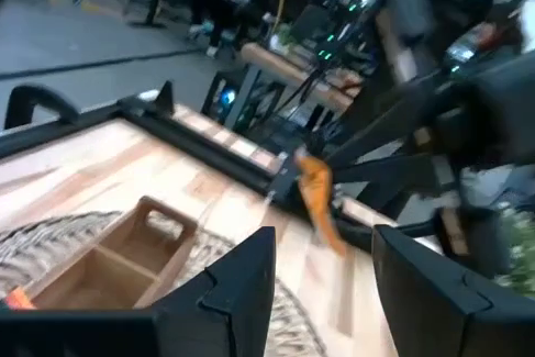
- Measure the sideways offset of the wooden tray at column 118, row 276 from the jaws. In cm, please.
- I'd say 17.5 centimetres left.
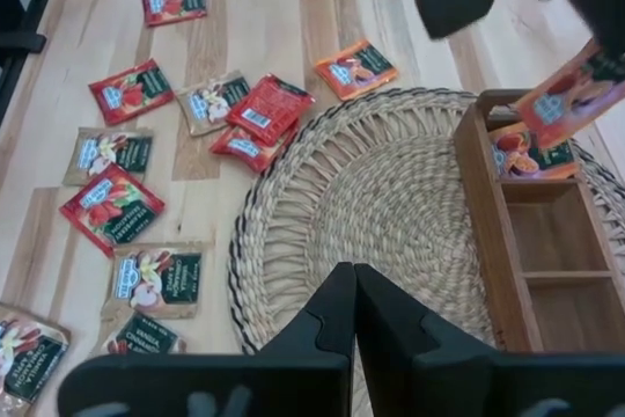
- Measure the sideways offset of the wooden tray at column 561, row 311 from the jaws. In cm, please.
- I'd say 18.4 centimetres right.
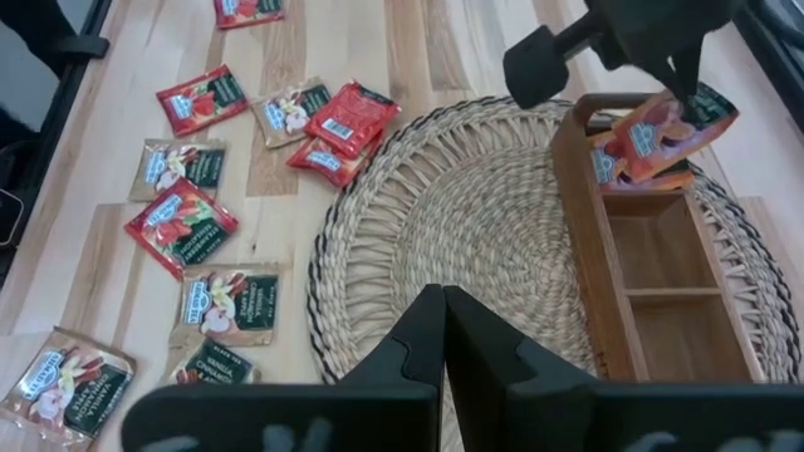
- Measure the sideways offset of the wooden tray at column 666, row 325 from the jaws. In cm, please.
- I'd say 18.4 centimetres right.
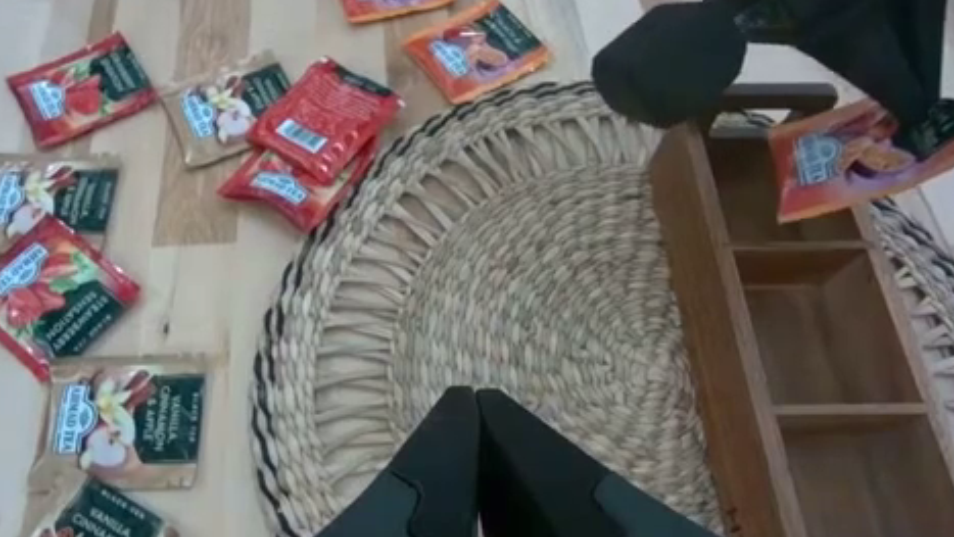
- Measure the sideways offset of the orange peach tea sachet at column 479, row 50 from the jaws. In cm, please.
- I'd say 3.1 centimetres right.
